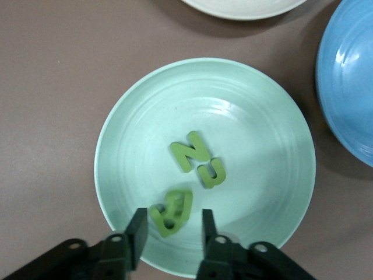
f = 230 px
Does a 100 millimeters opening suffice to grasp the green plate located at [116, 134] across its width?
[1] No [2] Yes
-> 1
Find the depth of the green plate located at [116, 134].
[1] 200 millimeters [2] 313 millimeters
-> 1
